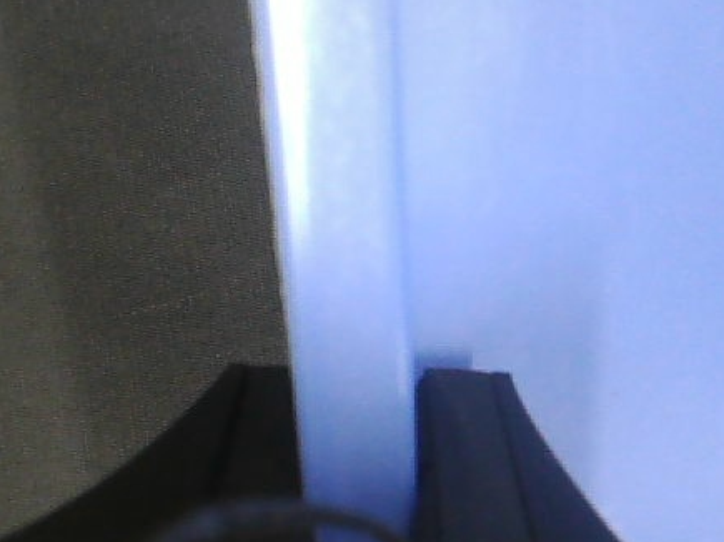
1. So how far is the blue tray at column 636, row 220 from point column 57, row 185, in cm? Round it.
About 23 cm
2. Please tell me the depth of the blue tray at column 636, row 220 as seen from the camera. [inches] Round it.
About 6 in
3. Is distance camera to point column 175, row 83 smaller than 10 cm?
No
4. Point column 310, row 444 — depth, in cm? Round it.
About 9 cm
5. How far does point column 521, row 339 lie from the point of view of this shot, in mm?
About 152 mm
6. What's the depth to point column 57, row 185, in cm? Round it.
About 30 cm
